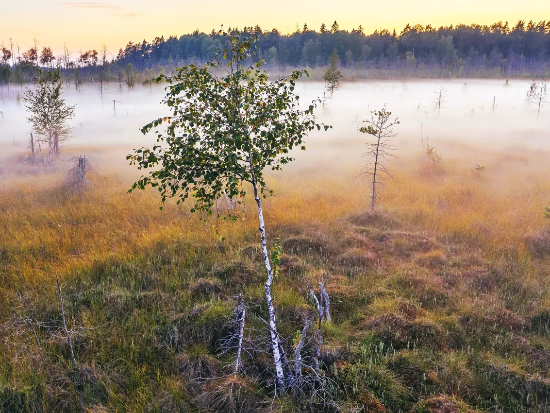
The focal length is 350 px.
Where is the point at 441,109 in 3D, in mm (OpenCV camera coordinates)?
(31975, -18662, 67812)

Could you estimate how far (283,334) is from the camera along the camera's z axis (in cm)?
661

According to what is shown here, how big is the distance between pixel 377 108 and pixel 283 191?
174 feet

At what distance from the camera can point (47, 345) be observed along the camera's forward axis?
243 inches

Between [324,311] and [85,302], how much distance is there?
522 centimetres

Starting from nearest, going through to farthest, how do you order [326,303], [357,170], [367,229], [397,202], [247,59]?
[247,59]
[326,303]
[367,229]
[397,202]
[357,170]

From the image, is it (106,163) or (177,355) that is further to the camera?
(106,163)

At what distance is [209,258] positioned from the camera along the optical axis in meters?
9.89

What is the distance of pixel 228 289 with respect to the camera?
8.12 meters

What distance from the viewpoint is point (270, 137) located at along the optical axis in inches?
200

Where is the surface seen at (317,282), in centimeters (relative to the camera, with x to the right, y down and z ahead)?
(105, 186, 866)

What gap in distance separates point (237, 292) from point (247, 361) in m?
2.27

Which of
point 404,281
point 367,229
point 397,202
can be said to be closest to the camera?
point 404,281

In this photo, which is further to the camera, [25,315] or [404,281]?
[404,281]

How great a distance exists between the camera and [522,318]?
7.08m

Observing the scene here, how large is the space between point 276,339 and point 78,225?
1076cm

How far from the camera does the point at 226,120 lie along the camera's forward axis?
17.2ft

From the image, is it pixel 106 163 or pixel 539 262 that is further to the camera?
pixel 106 163

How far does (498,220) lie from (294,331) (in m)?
10.5

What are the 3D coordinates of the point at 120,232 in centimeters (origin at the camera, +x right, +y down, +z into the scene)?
(-530, 87, 1202)

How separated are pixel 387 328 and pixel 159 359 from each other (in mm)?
4129

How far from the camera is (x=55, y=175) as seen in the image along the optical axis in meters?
23.1

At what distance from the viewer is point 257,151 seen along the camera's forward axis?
5347mm
